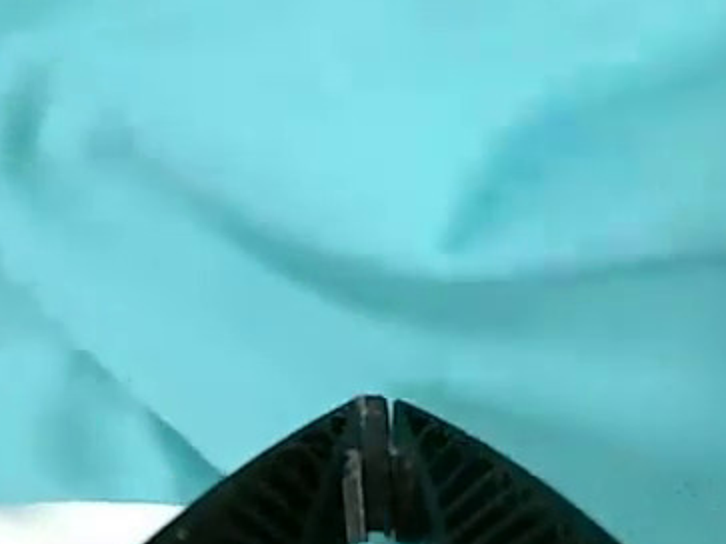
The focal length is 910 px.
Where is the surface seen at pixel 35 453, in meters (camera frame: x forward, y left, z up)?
(0.185, 0.064, -0.036)

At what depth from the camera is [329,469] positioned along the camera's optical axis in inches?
4.55

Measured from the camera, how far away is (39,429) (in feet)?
0.607

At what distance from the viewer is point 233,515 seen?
0.347ft

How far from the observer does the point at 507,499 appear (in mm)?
106

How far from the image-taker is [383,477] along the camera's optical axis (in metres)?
0.122

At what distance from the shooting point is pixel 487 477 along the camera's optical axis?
110mm

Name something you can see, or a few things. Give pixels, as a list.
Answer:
- teal shirt (509,167)

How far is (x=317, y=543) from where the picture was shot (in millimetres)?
105

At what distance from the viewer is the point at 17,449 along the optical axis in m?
0.185

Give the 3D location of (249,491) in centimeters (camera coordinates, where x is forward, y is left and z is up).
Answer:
(11.0, 1.4, -2.6)
